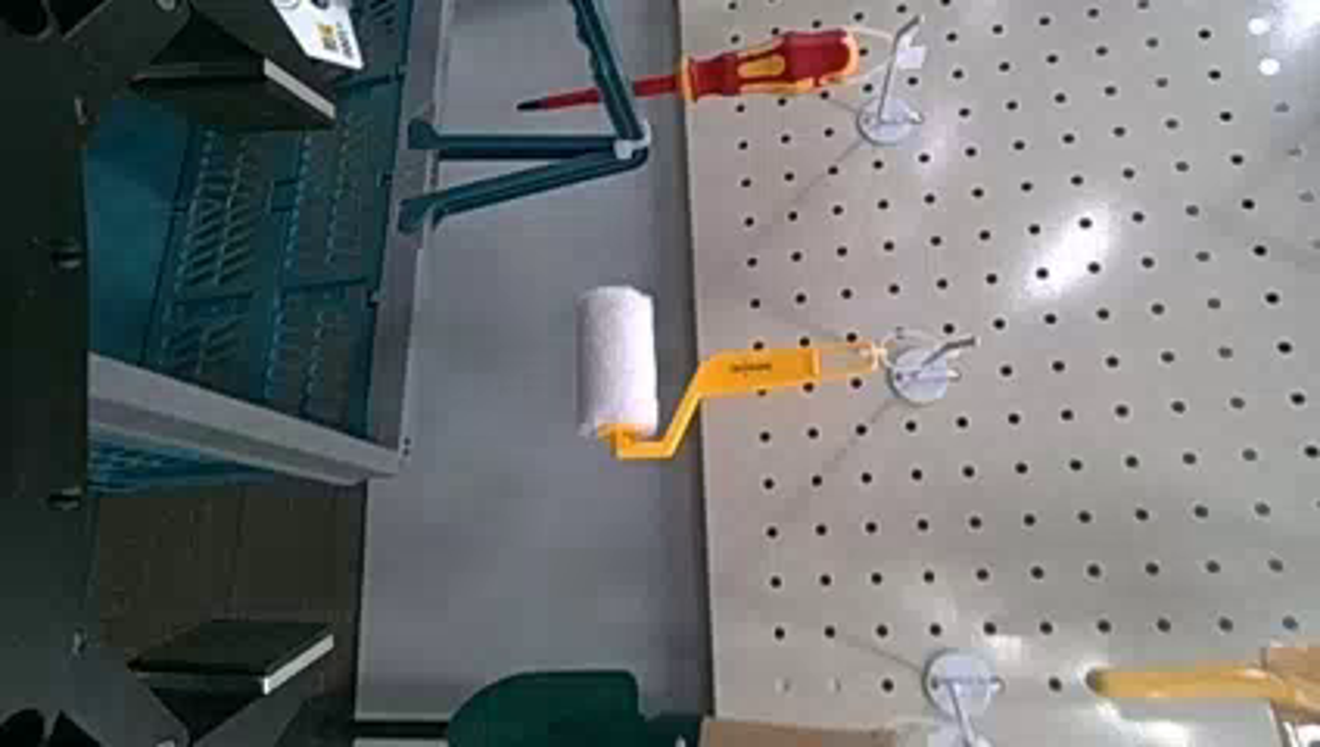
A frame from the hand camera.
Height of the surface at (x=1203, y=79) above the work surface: 2.9 cm.
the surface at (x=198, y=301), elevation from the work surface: 18.6 cm.
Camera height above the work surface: 44.9 cm.
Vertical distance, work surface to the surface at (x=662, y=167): 0.0 cm.
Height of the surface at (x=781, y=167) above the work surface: 3.0 cm.
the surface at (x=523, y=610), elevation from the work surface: 0.0 cm.
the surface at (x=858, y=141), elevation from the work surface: 3.0 cm.
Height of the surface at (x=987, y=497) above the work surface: 2.9 cm.
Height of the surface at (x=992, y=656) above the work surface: 2.9 cm.
